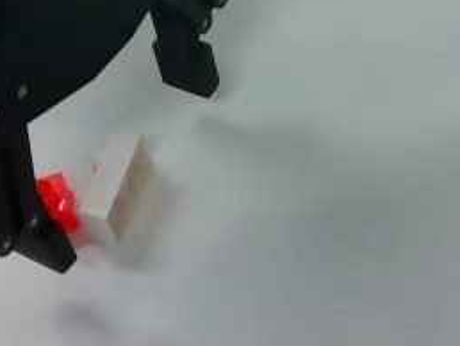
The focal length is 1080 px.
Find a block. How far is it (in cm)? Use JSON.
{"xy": [63, 202], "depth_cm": 32.8}
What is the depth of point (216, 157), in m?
0.34
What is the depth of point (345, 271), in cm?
31.0
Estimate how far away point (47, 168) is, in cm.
34.6
